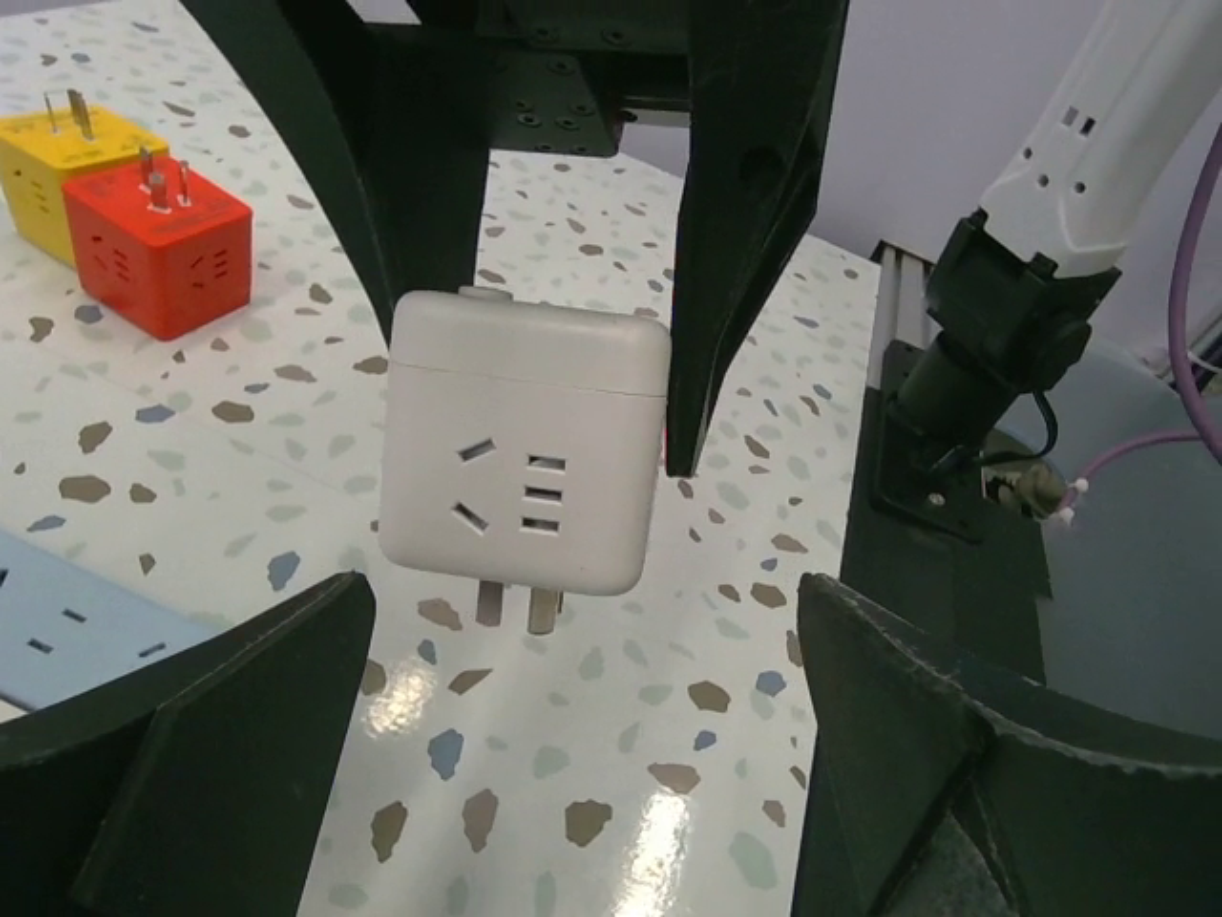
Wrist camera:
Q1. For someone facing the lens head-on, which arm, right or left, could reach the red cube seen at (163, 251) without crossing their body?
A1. right

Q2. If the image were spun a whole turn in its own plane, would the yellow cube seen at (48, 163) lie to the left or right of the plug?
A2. left

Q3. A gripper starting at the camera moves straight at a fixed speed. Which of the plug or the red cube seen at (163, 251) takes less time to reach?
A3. the plug

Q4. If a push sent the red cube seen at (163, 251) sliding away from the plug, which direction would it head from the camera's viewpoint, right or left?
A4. left

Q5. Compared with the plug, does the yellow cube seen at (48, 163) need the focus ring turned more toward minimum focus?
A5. no

